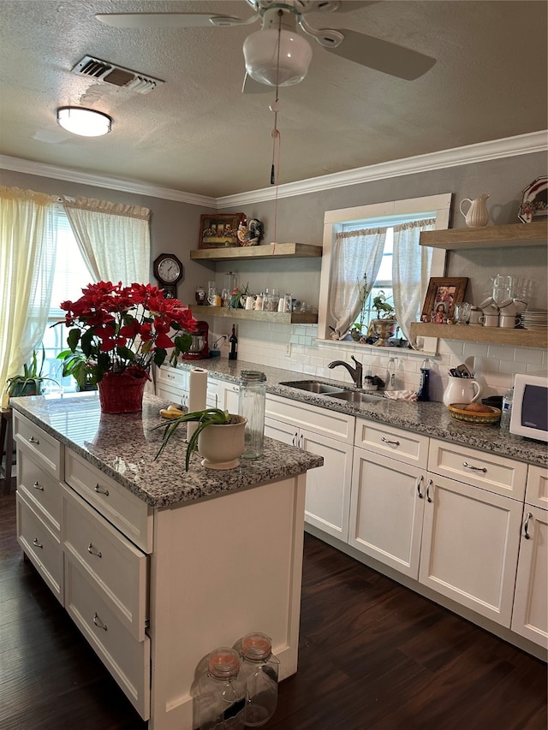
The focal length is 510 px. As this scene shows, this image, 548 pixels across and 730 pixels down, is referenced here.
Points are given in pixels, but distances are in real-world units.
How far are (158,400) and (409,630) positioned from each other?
5.64 ft

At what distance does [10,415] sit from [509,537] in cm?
342

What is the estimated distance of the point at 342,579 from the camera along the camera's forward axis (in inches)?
111

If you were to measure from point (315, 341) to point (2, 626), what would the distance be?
8.97 feet

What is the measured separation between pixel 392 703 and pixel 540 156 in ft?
8.83

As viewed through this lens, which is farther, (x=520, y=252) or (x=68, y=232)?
(x=68, y=232)

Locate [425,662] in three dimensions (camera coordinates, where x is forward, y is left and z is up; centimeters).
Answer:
(219, -65, -128)

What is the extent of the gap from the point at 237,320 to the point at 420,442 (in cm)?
272

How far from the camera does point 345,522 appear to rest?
3027 mm

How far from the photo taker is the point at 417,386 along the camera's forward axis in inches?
132

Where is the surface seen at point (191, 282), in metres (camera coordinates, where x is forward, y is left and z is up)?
(5.02, 0.81, 0.81)

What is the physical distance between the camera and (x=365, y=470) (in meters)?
2.89

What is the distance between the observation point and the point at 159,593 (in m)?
1.58

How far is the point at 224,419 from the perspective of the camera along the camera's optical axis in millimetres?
1702

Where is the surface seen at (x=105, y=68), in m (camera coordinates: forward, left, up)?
(2.20, 0.73, 1.28)

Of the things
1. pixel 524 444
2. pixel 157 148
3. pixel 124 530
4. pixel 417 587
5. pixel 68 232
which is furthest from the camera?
pixel 68 232

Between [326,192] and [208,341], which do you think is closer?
[326,192]

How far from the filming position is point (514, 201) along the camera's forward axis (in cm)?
281

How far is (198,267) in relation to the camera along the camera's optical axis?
505 cm

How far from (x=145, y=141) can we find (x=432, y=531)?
286 cm

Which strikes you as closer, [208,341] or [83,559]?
[83,559]

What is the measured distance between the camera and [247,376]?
1.86 metres

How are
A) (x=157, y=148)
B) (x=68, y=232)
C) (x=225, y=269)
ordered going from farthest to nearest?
(x=225, y=269) → (x=68, y=232) → (x=157, y=148)
